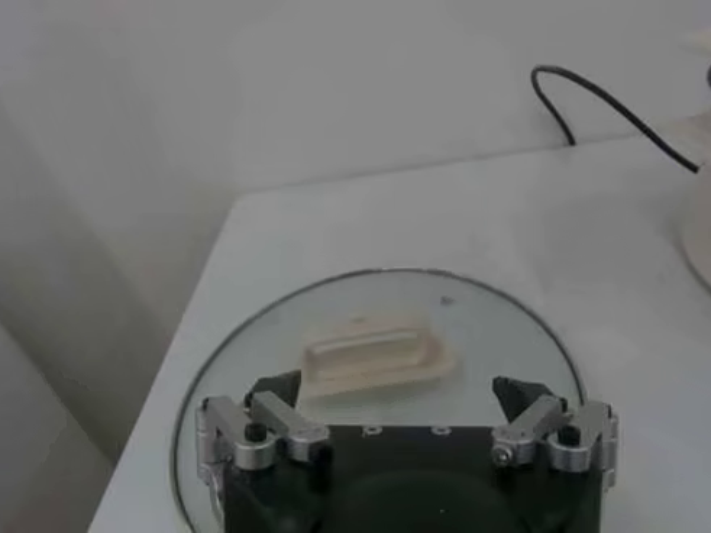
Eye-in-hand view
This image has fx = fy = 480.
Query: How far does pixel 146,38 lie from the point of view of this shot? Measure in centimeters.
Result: 53.8 cm
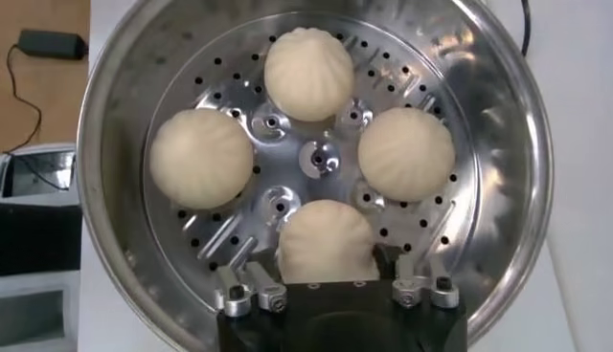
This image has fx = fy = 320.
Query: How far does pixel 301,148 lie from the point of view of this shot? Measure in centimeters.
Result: 25.5 cm
